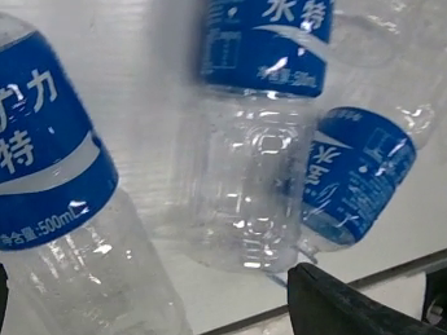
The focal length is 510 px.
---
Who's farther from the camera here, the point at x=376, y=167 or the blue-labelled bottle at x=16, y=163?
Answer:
point at x=376, y=167
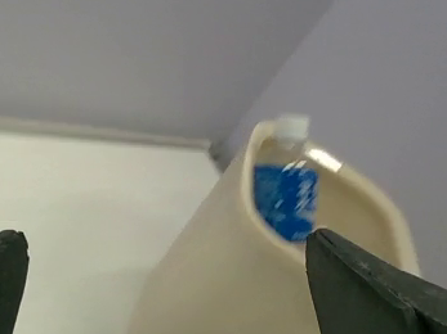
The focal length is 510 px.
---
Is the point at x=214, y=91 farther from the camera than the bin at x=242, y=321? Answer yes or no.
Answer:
Yes.
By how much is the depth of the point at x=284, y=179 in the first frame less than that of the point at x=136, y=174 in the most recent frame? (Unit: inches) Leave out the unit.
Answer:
20.0
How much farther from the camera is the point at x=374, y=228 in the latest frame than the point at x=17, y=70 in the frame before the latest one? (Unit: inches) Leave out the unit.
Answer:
15.6
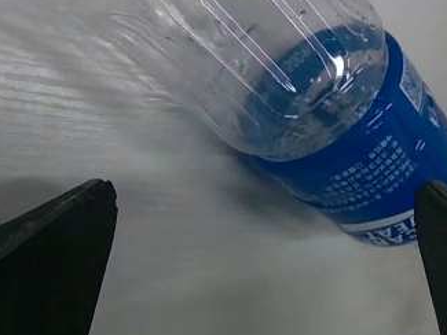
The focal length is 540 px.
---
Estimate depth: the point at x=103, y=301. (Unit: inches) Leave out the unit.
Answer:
7.3
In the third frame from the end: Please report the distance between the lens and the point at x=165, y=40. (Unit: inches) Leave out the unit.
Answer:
10.5
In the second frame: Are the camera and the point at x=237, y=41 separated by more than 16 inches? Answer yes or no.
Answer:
Yes.
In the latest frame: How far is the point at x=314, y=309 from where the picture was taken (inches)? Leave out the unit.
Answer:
9.8
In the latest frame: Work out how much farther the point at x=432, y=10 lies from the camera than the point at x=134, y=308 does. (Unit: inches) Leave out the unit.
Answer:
3.8
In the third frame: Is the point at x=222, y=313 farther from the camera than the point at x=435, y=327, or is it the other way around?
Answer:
point at x=435, y=327
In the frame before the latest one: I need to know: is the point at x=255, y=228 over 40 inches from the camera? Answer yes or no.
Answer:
No.
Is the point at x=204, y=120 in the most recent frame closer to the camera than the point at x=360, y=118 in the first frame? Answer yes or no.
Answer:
Yes.
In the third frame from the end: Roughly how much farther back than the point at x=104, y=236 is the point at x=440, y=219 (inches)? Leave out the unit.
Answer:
10.8
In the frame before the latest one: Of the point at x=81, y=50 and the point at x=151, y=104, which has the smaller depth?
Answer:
point at x=81, y=50
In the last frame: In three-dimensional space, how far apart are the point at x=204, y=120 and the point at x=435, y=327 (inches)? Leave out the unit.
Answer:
8.2
